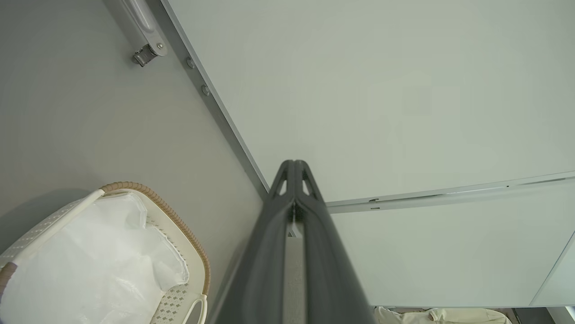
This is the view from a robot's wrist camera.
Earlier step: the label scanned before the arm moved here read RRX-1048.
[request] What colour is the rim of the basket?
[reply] Most of the rim is tan.
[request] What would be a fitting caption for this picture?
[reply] A gripper hovers near pale panels and a lined basket.
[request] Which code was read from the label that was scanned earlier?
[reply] RRX-1048
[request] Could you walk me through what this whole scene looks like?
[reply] A dark grey gripper points into the view from the bottom, in front of plain, pale panels with metal edging. At the lower left is a cream basket with a tan rim, holding a whitish translucent liner or bag. Some beige fabric peeks in along the bottom edge towards the right.
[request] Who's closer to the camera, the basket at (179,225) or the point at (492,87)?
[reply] basket at (179,225)
